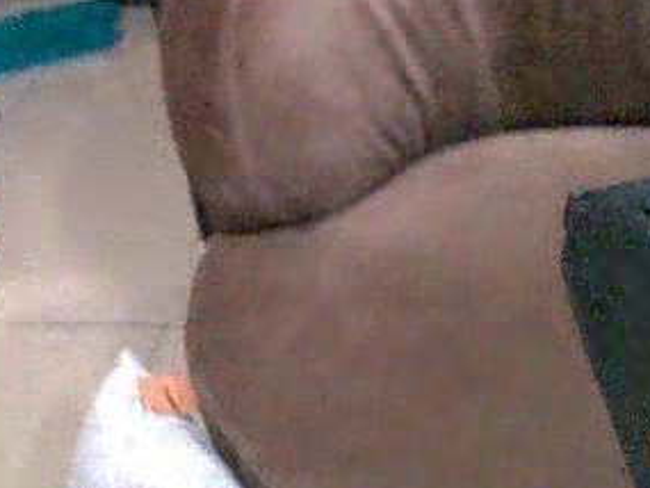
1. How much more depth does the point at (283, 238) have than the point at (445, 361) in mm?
159 millimeters behind.
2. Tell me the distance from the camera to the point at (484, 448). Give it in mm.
The point at (484, 448) sits about 638 millimeters away.
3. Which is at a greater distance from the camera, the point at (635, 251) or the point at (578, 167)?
The point at (578, 167) is the farther one.
